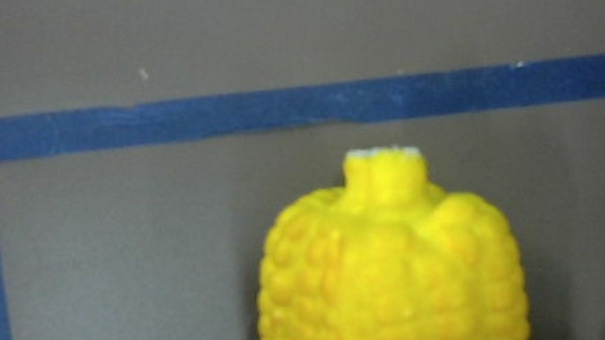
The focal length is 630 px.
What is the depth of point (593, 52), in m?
0.14
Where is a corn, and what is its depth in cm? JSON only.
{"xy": [394, 325], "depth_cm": 10.2}
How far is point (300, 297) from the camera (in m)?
0.11
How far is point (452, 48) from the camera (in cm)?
14.0
